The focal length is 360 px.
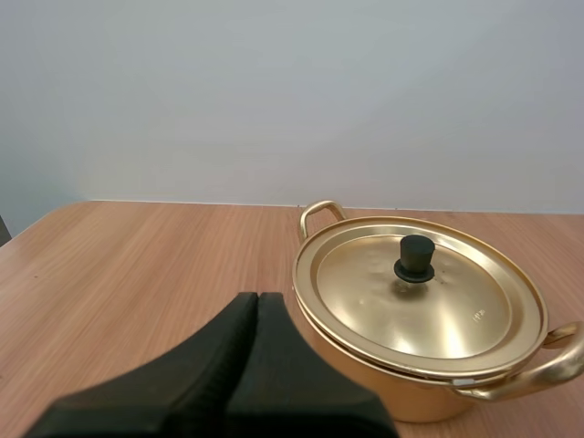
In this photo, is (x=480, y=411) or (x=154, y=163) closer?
(x=480, y=411)

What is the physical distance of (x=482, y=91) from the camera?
0.419m

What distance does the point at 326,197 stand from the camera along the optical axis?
0.496 meters

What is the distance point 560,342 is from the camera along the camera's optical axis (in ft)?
0.667

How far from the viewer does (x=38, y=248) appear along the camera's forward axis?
40.3 centimetres

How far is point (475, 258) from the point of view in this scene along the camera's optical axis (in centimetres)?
27.9

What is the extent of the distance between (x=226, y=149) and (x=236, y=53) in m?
0.118

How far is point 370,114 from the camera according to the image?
1.433ft

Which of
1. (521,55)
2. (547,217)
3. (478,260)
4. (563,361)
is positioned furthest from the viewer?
(547,217)

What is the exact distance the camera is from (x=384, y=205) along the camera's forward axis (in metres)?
0.498

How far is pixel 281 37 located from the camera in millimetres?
396

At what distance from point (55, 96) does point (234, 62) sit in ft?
0.757

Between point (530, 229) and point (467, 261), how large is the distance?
0.816 ft

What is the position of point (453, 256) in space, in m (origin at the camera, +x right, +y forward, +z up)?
(0.122, 0.280, -0.031)

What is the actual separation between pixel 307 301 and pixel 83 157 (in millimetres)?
409

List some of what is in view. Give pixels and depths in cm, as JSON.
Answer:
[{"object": "small black knob", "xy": [415, 258], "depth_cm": 23.4}, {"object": "light wooden table", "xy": [138, 275], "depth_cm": 36.3}]

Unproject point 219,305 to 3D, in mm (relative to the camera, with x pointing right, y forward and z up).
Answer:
(-73, 326, -80)

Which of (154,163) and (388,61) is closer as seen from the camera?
(388,61)
